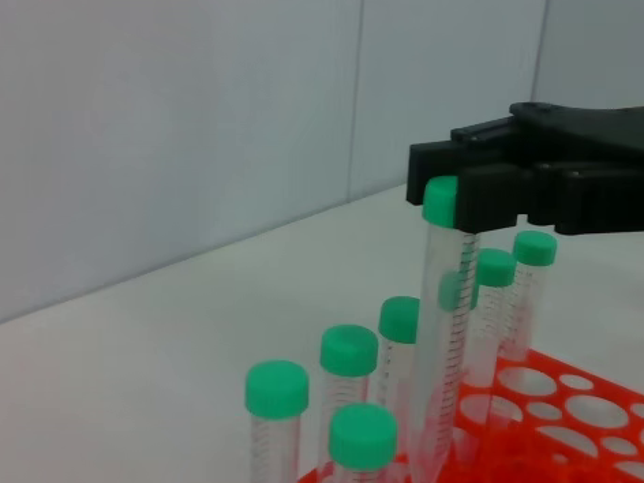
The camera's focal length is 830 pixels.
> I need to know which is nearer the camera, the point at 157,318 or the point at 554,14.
the point at 157,318
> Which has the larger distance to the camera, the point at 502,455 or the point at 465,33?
the point at 465,33
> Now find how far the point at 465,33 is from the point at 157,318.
approx. 48.9 cm
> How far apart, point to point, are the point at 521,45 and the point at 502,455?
approx. 72.1 cm
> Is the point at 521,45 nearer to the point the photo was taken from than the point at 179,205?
no
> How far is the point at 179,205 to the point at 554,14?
approx. 59.2 cm
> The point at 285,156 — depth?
approx. 69.8 cm
